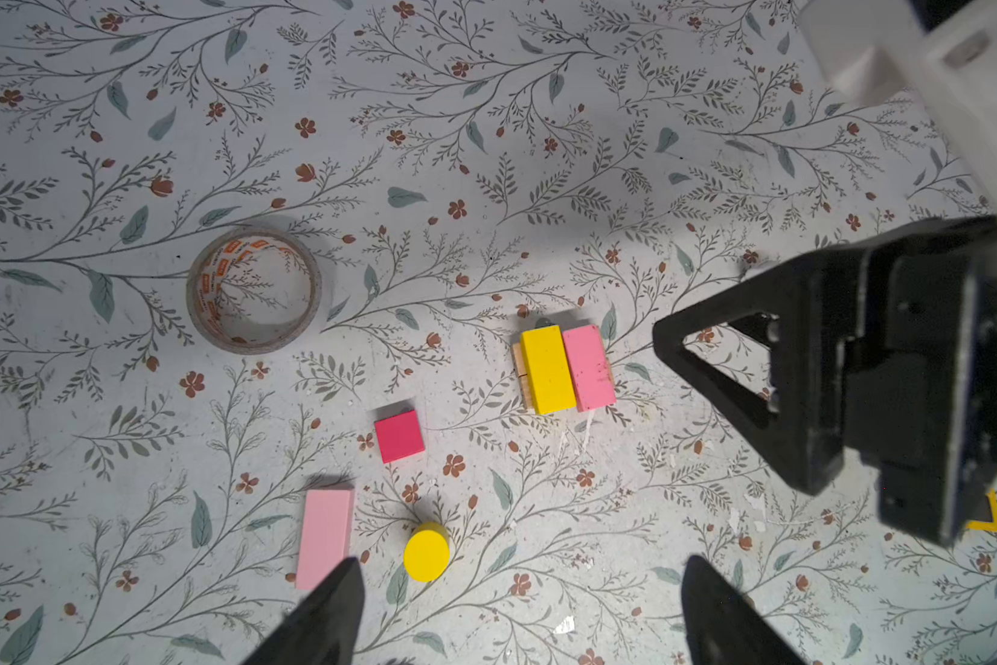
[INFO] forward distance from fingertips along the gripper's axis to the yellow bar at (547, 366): 21.0 centimetres.
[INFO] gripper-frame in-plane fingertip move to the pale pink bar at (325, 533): 13.2 centimetres to the left, 14.3 centimetres down.
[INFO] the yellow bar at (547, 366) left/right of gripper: Right.
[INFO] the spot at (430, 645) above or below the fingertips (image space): Below.
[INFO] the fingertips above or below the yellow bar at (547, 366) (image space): Below.
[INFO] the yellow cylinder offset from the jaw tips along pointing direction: 12.7 centimetres.
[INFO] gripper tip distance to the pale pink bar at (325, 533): 23.8 centimetres.
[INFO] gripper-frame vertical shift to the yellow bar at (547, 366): 6.3 centimetres down.
